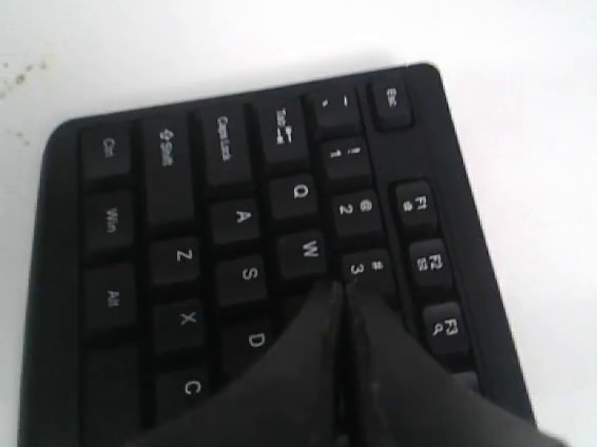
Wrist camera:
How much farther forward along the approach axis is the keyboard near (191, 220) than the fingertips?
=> 5.0 centimeters along the approach axis.
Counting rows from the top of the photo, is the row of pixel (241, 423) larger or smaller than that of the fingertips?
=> The row number is larger for pixel (241, 423).
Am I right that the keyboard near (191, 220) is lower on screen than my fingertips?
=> No.
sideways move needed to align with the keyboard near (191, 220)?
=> Just about 4.6 centimeters to the left.
